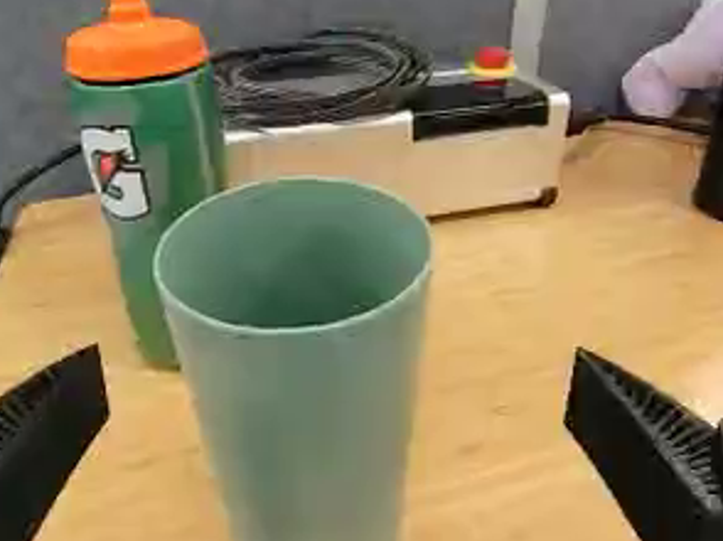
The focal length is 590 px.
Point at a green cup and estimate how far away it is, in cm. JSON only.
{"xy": [293, 279], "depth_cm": 24.1}
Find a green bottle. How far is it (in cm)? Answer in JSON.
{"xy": [146, 104], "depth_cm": 29.1}
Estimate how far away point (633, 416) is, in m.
0.14
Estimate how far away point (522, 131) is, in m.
0.49
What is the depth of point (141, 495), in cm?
30.1
